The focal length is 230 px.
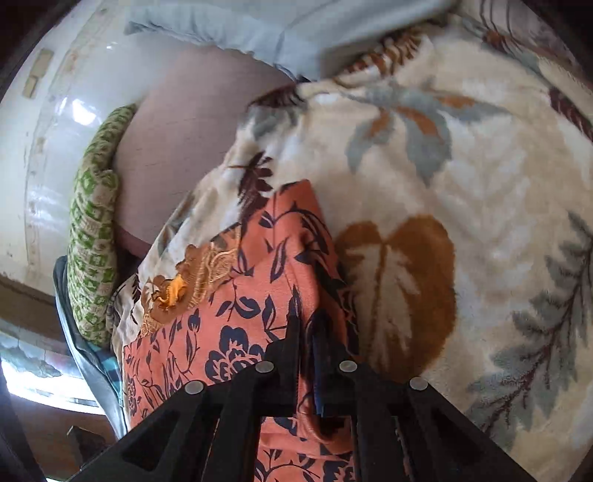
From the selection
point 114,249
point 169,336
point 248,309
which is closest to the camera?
point 248,309

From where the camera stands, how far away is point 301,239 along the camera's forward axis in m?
0.139

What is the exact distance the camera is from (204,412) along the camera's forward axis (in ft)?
0.187

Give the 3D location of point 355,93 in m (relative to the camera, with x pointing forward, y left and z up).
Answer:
(0.163, -0.050, 0.154)

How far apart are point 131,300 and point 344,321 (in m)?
0.521

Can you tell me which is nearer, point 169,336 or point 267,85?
point 169,336

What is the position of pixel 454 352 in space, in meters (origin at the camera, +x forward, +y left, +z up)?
(0.098, -0.086, -0.051)

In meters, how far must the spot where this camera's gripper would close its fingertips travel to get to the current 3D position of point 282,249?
0.047

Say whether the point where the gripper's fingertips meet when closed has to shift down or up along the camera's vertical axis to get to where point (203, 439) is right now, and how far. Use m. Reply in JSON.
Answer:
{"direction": "down", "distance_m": 0.019}

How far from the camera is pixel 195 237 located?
0.278 meters

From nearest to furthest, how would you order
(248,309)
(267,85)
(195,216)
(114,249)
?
(248,309) → (267,85) → (195,216) → (114,249)

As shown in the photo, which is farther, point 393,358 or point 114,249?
point 114,249

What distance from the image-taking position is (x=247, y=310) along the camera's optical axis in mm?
146

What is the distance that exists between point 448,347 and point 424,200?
0.094 meters

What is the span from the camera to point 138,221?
352 mm

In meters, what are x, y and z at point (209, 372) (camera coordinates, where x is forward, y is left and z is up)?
(0.147, 0.069, -0.083)

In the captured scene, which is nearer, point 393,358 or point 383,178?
point 393,358

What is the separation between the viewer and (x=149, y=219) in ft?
1.162

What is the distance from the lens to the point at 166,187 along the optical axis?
320 mm

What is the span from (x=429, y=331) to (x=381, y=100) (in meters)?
0.184

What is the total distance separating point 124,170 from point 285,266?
0.388 meters

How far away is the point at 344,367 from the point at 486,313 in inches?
3.56

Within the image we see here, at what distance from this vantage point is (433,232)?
0.125m

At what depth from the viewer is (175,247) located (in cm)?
31.5

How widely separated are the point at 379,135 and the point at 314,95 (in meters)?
0.090

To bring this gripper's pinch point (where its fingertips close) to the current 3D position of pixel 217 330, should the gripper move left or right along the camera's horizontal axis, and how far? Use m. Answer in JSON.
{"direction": "left", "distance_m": 0.063}

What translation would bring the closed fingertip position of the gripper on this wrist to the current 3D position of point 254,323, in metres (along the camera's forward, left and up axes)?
(0.008, 0.030, -0.002)
